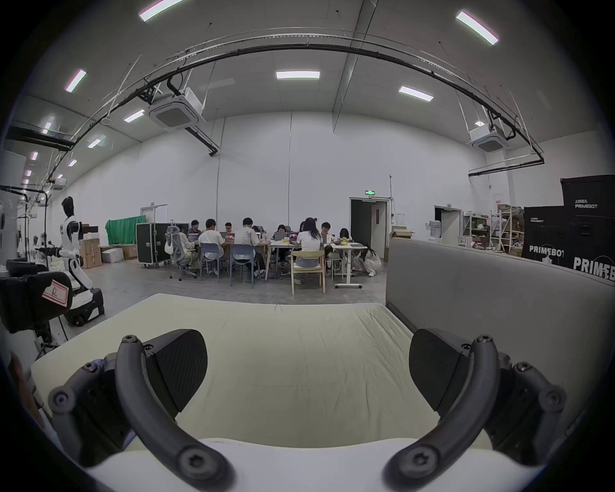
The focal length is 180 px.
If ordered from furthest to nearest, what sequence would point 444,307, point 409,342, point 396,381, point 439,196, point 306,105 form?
point 439,196 > point 306,105 > point 409,342 > point 444,307 > point 396,381

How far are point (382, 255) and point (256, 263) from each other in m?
4.833

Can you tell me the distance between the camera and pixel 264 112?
549.9 centimetres

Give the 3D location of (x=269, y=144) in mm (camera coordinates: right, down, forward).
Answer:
(-1308, -3546, 5662)

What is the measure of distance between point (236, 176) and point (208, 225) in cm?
314.9

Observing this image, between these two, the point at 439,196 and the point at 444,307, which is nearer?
the point at 444,307

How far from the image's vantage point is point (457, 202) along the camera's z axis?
242.58 inches

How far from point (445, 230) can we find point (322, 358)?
8737 mm

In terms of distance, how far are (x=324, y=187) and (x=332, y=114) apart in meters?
2.900

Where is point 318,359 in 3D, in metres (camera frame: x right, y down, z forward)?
(0.051, 0.499, 0.704)

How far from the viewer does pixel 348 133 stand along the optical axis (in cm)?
570.4

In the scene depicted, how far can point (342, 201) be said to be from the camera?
597.0 centimetres

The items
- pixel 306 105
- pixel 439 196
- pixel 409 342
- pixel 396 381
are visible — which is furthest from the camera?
pixel 439 196

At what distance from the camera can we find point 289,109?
5.396 metres

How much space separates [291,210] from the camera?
5933 millimetres

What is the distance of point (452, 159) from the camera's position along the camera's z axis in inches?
233.01

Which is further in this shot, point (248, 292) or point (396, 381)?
point (248, 292)

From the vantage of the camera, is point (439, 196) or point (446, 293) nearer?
point (446, 293)

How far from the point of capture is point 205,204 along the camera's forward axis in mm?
5798

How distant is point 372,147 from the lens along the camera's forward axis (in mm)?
5789

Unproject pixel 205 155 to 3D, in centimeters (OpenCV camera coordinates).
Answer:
(-380.7, -341.3, 558.8)

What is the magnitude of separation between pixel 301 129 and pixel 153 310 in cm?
663.7

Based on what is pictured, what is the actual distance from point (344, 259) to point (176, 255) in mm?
3640
